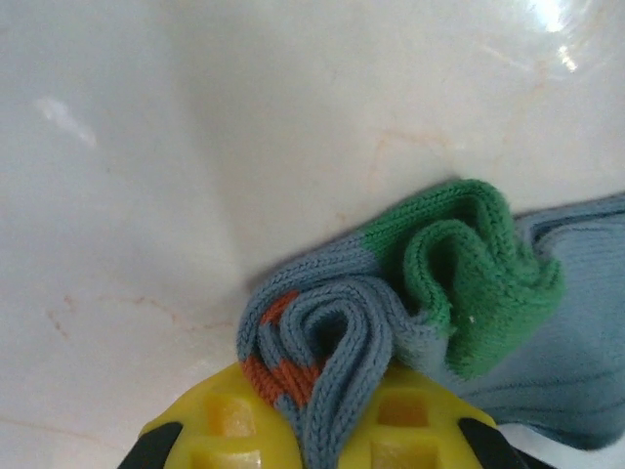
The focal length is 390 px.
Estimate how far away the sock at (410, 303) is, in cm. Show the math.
Real size ≈ 5.5 cm
Opposite edges: (262, 396), (517, 237)
Size in the image = sqrt((517 - 262)^2 + (396 - 237)^2) = 301 px
Depth = focal length * real size / size in the image = 390 * 5.5 / 301 = 7.1 cm
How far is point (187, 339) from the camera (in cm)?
8.1
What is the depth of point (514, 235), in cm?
6.9
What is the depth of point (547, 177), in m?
0.071
